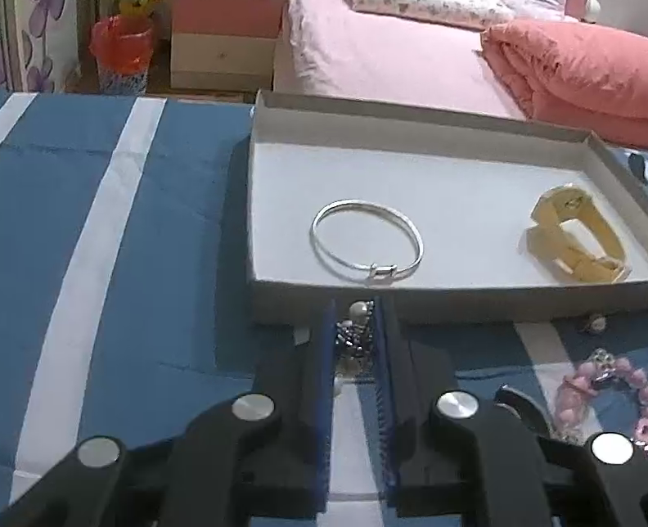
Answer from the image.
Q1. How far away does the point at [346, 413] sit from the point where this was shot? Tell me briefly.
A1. Depth: 0.234 metres.

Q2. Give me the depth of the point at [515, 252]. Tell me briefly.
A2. The camera is 0.337 metres from the point at [515, 252].

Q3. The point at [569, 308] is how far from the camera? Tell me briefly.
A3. It's 0.283 metres away.

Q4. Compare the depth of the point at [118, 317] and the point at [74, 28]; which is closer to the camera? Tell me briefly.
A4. The point at [118, 317], I think.

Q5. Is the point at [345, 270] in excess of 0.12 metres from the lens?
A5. Yes.

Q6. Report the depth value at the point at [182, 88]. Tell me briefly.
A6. About 1.925 metres from the camera.

